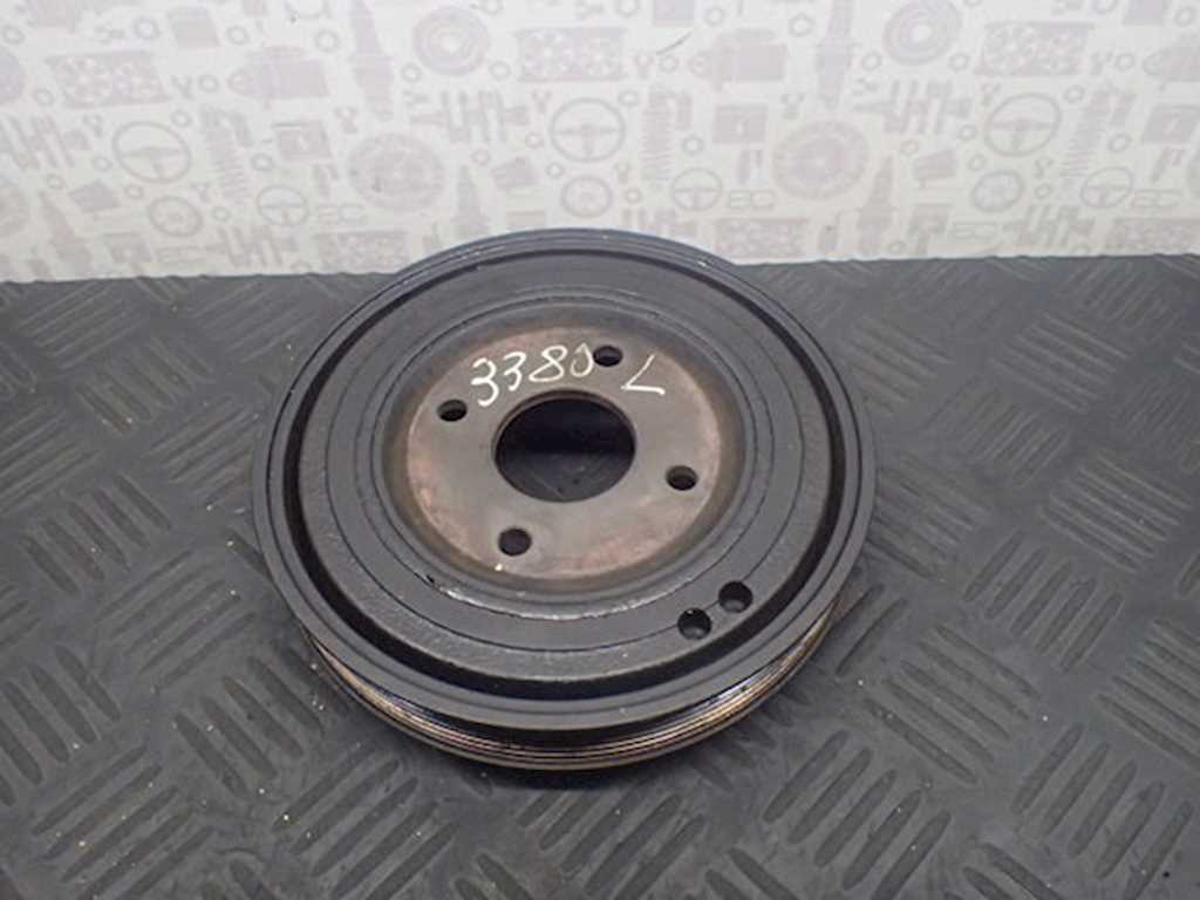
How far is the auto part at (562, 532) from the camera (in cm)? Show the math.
Edges: (254, 497), (873, 497)
Real size ≈ 16.6 cm
Apparent size = 873 - 254 = 619 px
Focal length ≈ 1040 px
Depth = focal length · real size / apparent size = 1040 · 16.6 / 619 = 27.9 cm
